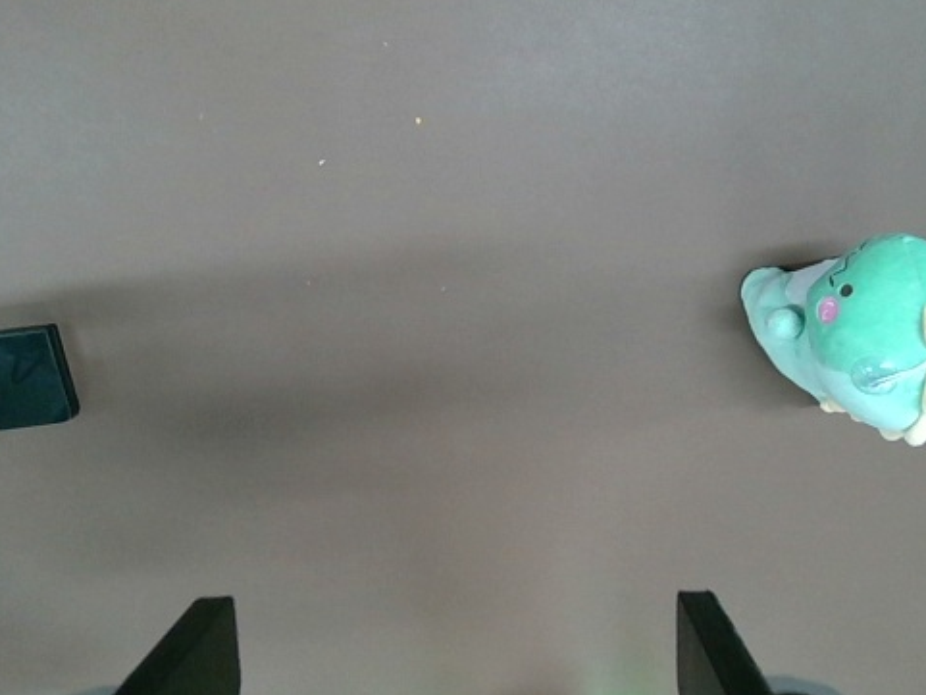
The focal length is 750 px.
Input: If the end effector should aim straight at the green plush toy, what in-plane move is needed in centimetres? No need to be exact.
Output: right: 24 / up: 3
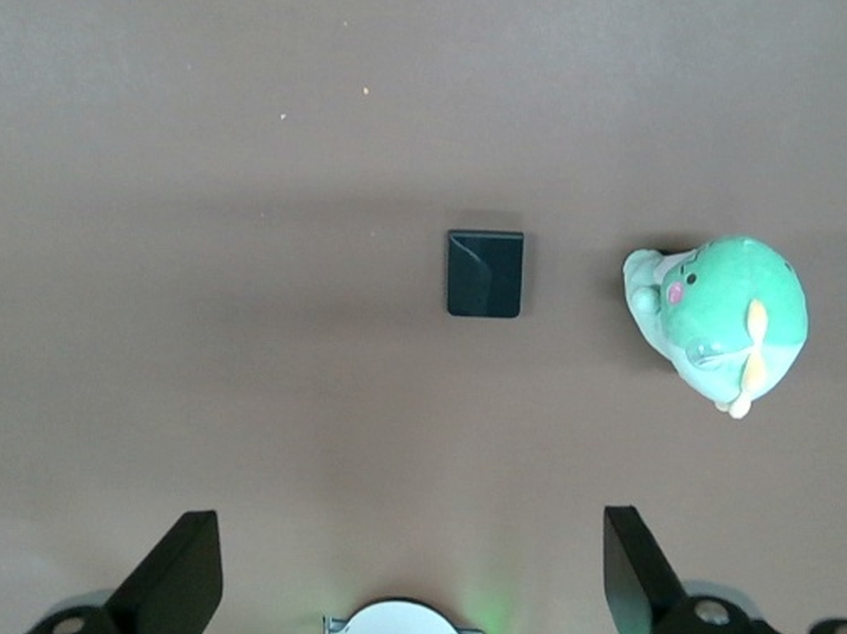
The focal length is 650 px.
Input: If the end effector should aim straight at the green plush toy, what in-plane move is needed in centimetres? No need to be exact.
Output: right: 20 / up: 1
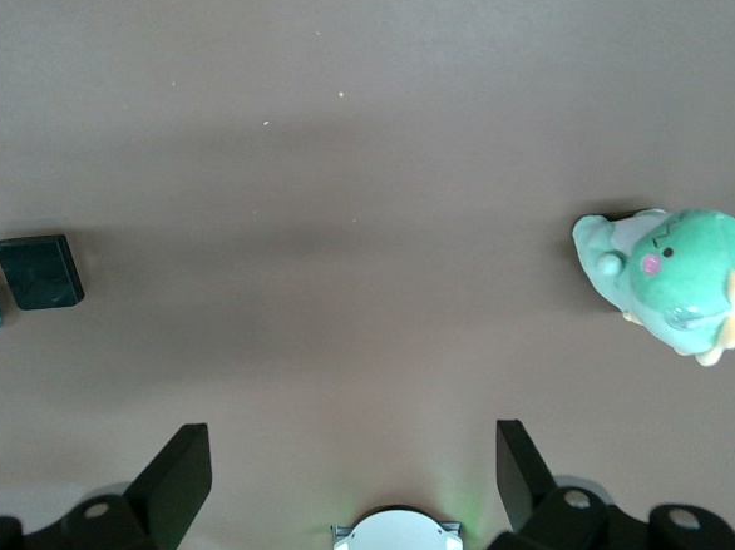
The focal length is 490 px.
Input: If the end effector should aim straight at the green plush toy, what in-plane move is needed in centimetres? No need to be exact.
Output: right: 25 / up: 2
